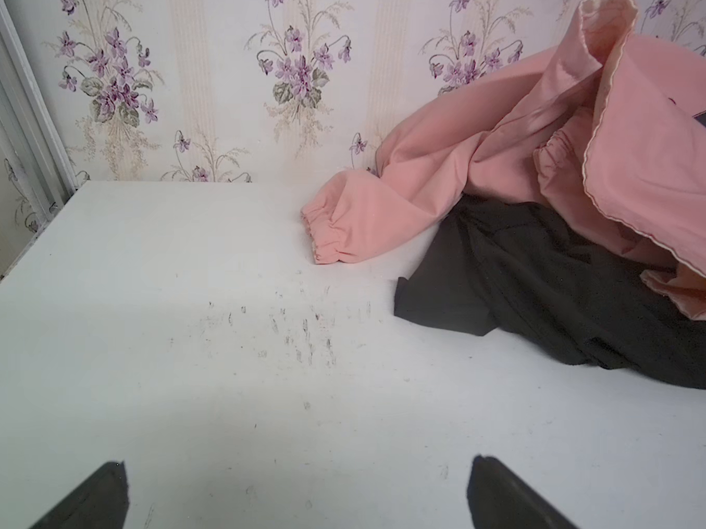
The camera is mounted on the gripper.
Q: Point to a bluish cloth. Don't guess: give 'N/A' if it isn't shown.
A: N/A
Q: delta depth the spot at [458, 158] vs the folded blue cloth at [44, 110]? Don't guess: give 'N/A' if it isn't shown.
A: N/A
